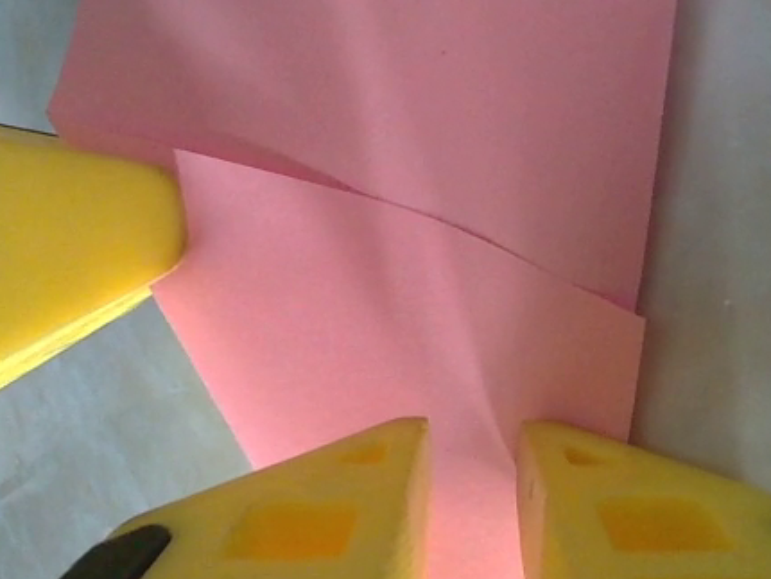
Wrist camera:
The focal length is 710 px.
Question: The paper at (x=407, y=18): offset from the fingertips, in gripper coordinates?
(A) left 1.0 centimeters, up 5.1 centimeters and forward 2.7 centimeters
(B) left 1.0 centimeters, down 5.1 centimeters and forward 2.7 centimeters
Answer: A

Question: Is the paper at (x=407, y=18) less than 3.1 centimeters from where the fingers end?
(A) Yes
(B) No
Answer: B

